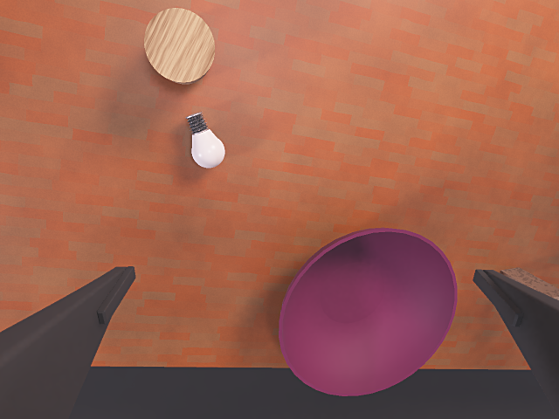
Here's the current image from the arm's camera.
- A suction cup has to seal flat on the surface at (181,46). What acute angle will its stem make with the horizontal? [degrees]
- 90°.
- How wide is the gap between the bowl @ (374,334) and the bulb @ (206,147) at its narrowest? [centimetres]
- 11 centimetres.
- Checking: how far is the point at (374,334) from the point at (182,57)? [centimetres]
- 31 centimetres.
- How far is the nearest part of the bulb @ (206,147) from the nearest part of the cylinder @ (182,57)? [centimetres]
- 2 centimetres.
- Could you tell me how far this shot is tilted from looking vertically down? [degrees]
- 22°.
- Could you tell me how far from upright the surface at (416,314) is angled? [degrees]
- 44°.
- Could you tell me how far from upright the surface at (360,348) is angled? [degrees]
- 51°.
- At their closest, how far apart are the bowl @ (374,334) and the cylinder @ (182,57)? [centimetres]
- 16 centimetres.
